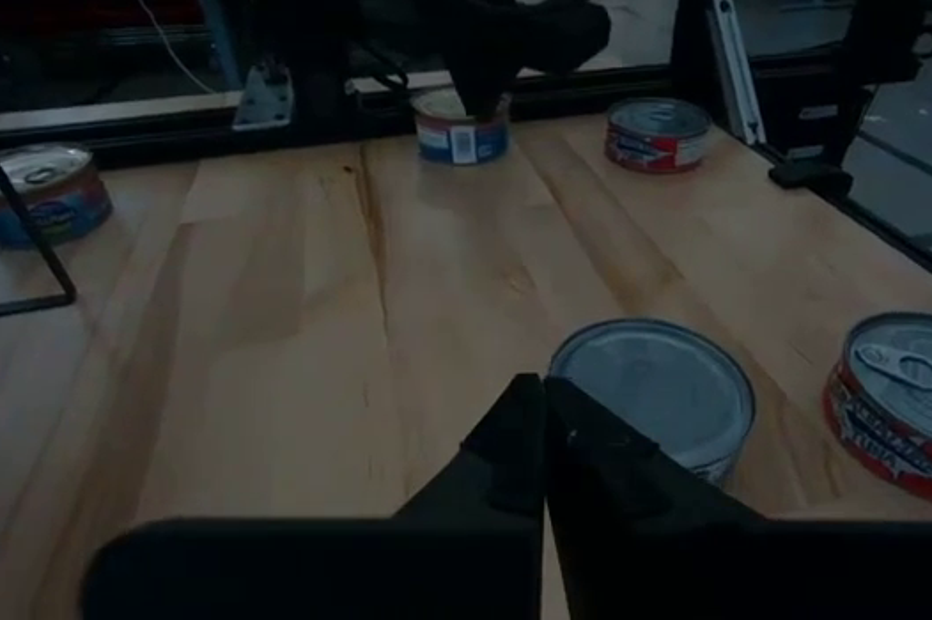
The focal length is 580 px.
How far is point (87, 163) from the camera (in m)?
0.408
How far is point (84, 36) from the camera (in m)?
2.931
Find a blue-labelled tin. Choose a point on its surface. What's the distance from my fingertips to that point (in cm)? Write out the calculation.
Where the fingertips would meet: pixel (551, 406), depth: about 11.0 cm
Blue-labelled tin: pixel (461, 140), depth: about 48.1 cm
Forward = object depth - fingertip depth = 48.1 - 11.0 = 37.1 cm
Right of the fingertips: about -4.1 cm
Down from the fingertips: about -15.8 cm
Straight-line distance = sqrt(forward^2 + right^2 + down^2) = sqrt(37.1^2 + (-4.1)^2 + (-15.8)^2) = 40.5 cm
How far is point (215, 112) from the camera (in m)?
0.544
